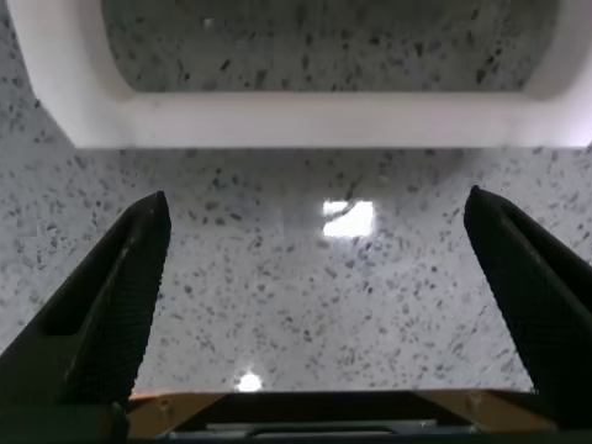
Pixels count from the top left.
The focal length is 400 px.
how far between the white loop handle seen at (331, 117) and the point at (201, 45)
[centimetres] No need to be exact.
Around 5 centimetres
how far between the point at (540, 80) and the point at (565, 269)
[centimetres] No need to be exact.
Around 5 centimetres
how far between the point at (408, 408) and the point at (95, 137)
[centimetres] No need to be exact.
Around 27 centimetres
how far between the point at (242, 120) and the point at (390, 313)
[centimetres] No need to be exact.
Around 11 centimetres
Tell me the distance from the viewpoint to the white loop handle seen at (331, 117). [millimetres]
Around 99 millimetres
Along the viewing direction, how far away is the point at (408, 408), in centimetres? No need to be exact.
Around 28 centimetres
